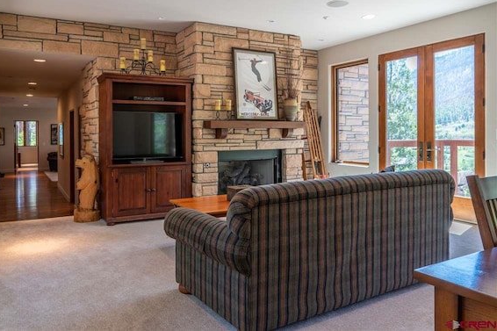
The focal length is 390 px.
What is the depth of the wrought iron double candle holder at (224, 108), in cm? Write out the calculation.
Opposite edges: (223, 99), (223, 119)
True span: about 28.2 cm
Span in the image = 119 - 99 = 20 px
Depth = focal length * true span / span in the image = 390 * 28.2 / 20 = 549.9 cm
